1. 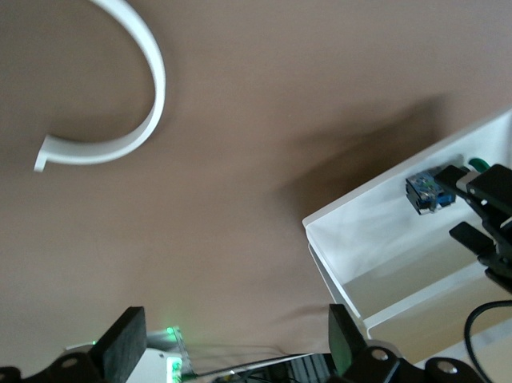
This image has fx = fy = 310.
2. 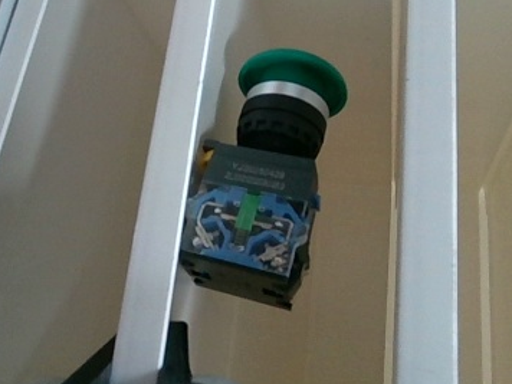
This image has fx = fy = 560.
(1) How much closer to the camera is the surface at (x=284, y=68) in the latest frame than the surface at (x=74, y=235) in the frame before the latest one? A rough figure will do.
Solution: 21 centimetres
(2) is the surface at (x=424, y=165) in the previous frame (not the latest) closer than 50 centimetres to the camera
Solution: yep
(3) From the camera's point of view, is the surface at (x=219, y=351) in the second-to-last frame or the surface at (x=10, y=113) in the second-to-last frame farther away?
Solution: the surface at (x=219, y=351) in the second-to-last frame
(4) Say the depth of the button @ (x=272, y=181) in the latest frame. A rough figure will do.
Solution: 16 centimetres
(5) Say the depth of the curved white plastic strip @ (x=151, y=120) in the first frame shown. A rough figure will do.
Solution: 30 centimetres
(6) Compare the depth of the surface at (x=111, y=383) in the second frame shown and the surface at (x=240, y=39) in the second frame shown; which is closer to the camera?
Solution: the surface at (x=111, y=383) in the second frame shown
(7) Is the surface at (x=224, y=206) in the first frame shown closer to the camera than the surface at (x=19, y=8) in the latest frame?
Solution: nope
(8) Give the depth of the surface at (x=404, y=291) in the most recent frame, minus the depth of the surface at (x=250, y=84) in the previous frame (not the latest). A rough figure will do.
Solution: -18 centimetres
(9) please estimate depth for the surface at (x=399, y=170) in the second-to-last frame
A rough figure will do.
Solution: 34 centimetres
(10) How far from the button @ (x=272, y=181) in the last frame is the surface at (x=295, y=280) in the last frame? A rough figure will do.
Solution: 3 centimetres
